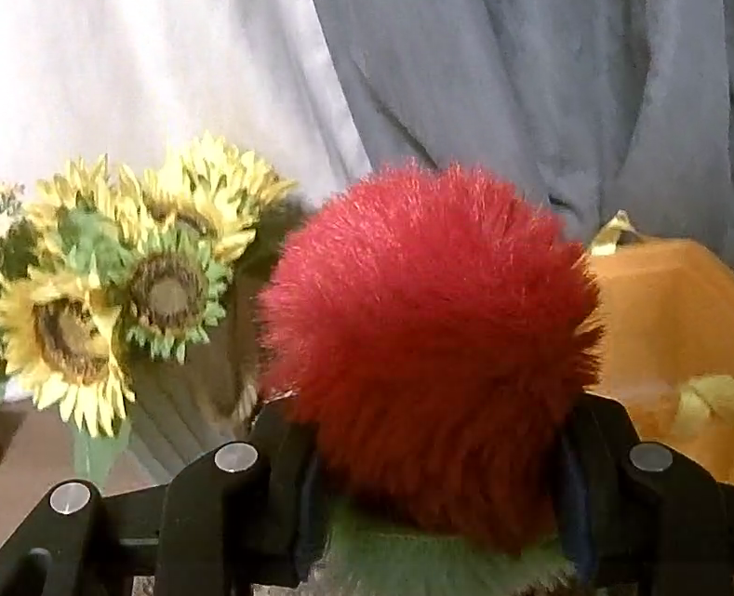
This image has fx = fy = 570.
Quick check: how far is the point at column 39, row 460 from the point at column 473, row 370, in centimetres?
56.7

Please estimate how far the point at column 386, row 4 lies from the point at column 625, row 359. Use centimetres.
34.6

Can you measure the point at column 12, row 461 to the point at column 27, row 115, in centimetres?
34.3

Is the point at column 625, row 359 at a shallower depth than the point at column 359, row 427?
no

In this picture, how far from the camera is the point at column 39, row 460, in centimetres?
50.0

Give the depth of the point at column 27, row 115 relative to the camera. Use centimetres.
42.8

Which one is less deep in the scene, the point at column 473, row 370 or the point at column 386, row 4?
point at column 473, row 370

Report the depth value at the point at column 12, row 461. Use centimetres.
49.9

